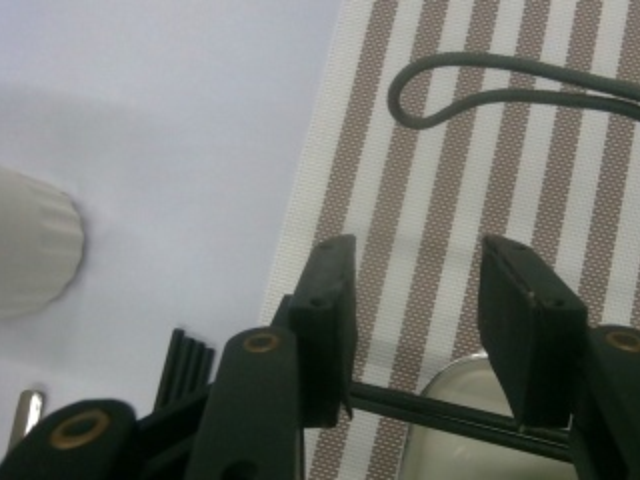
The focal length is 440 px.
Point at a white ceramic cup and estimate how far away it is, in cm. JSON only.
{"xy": [19, 229], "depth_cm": 15.6}
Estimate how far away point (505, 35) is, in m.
0.19
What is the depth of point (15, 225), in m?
0.15
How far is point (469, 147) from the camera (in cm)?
18.9
